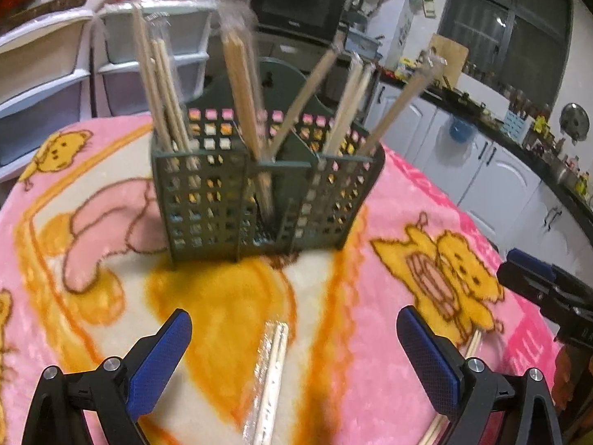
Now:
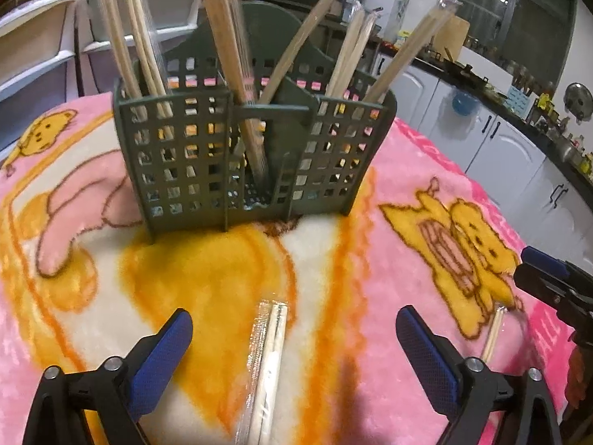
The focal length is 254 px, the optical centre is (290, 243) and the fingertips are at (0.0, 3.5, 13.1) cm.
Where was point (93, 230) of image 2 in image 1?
[118, 254]
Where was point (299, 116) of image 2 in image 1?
[302, 171]
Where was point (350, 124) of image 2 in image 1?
[345, 175]
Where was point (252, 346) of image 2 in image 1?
[259, 357]
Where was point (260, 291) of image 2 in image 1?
[266, 314]
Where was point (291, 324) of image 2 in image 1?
[292, 341]
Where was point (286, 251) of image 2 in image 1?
[288, 281]
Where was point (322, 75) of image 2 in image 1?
[323, 124]
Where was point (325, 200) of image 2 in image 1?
[323, 237]
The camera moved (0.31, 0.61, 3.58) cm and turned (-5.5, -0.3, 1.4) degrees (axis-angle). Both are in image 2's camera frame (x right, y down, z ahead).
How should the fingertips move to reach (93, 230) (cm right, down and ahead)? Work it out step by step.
In image 1: (118, 254)
Lens distortion: too large to triangulate
Depth by eye: about 16.2 cm
Right of the camera: about -16.2 cm
Down from the camera: about -1.1 cm
Offset = (right, down, depth) - fingertips = (-16.2, -1.1, 16.2) - (0.0, 3.5, 13.1) = (-16.2, -4.6, 3.1) cm
Between the fingers? no
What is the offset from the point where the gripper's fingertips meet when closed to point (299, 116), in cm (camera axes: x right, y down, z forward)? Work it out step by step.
In image 1: (302, 171)
Lens distortion: too large to triangulate
Depth by eye: about 13.7 cm
Right of the camera: about 0.6 cm
Down from the camera: about -7.5 cm
Offset = (right, down, depth) - fingertips = (0.6, -7.5, 13.7) - (0.0, 3.5, 13.1) = (0.6, -11.0, 0.6) cm
Between the fingers? no
